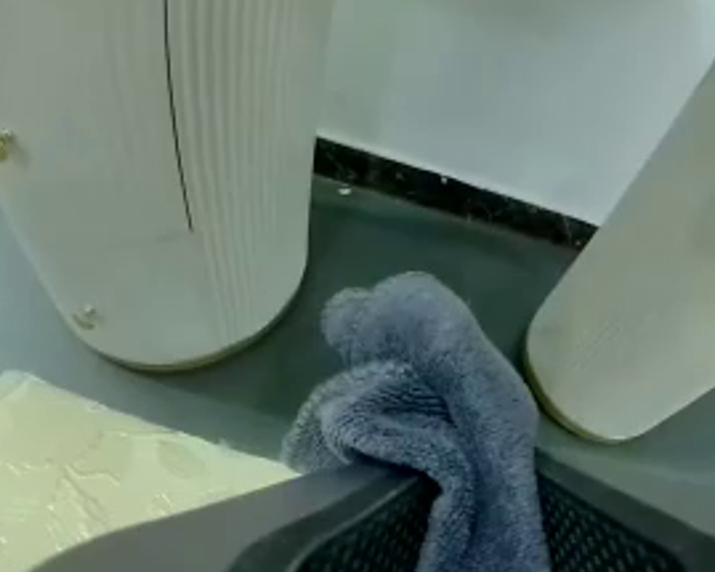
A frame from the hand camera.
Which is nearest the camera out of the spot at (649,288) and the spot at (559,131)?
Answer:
the spot at (649,288)
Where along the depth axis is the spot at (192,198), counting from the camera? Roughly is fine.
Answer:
0.36 m
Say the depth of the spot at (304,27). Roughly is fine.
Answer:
0.33 m
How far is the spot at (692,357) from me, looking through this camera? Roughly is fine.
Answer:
0.39 m
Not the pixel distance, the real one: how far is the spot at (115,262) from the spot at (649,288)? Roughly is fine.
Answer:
0.59 m
